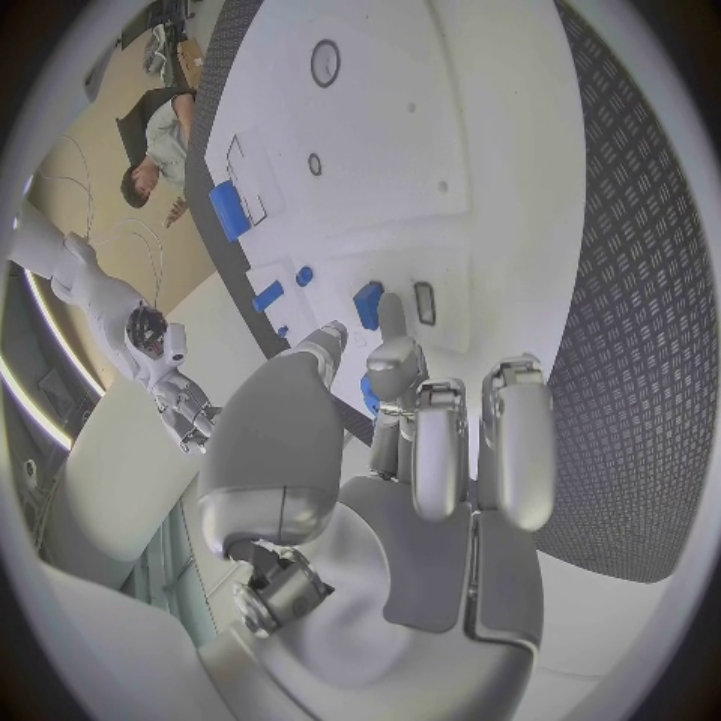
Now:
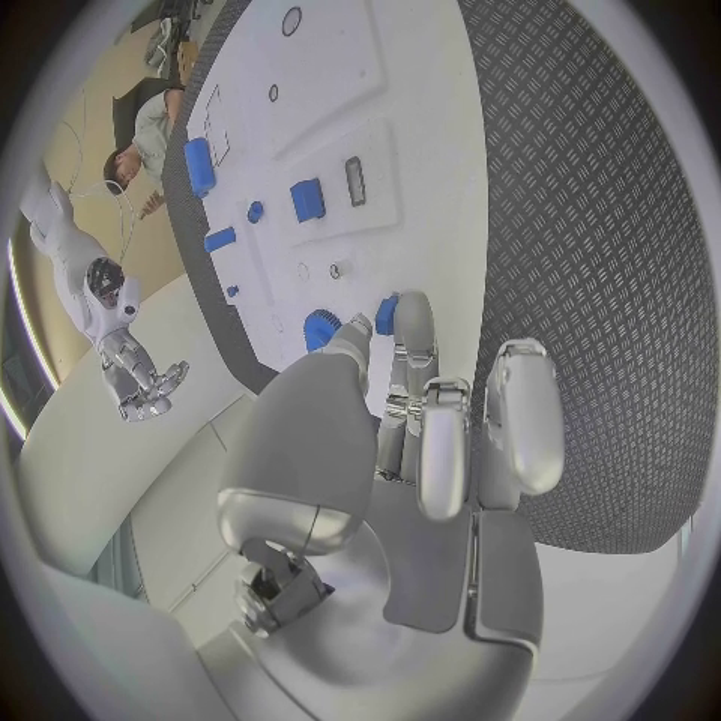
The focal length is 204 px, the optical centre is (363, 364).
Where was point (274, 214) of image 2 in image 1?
[326, 282]
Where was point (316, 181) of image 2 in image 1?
[379, 285]
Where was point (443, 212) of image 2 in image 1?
[511, 356]
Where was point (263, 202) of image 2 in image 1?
[313, 267]
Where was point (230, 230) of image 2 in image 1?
[277, 284]
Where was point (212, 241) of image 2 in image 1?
[261, 300]
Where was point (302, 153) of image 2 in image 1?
[360, 245]
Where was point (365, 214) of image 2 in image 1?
[434, 334]
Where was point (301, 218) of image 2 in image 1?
[367, 328]
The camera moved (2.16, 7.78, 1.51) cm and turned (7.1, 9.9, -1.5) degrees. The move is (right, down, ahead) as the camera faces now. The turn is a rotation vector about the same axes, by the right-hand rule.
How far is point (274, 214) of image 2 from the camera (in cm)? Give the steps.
Same point in image 1: (326, 282)
Lens distortion: too large to triangulate
Estimated depth ≈ 16.3 cm
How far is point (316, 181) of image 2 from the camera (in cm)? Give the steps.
Same point in image 1: (379, 285)
Lens distortion: too large to triangulate
Estimated depth ≈ 11.8 cm
